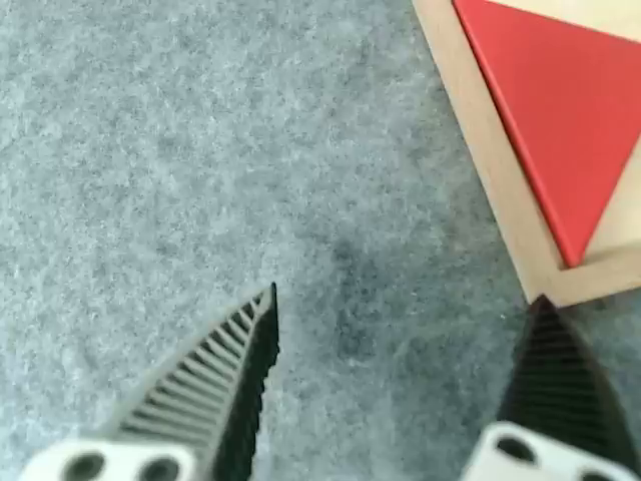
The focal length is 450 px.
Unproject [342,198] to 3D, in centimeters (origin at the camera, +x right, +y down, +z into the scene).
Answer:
(1.2, -1.3, 16.4)

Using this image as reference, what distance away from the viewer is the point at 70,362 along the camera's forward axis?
17.2 centimetres

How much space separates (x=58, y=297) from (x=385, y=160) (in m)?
0.134

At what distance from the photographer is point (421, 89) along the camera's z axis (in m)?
0.166

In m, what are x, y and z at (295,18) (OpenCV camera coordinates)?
(-0.005, -0.082, 0.174)

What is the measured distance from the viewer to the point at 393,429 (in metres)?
0.152

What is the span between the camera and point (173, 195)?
173 mm

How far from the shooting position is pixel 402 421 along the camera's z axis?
15.2cm

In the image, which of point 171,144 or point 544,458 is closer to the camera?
point 544,458

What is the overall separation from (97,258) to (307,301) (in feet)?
0.272

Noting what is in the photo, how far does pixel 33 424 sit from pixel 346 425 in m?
0.118

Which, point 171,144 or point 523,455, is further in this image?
point 171,144

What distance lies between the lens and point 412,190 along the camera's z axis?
0.161 meters

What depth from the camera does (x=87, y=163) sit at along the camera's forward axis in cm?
18.1

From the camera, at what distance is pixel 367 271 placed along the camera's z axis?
15.9cm

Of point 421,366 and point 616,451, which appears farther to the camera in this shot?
point 421,366

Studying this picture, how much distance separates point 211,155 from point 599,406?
142mm
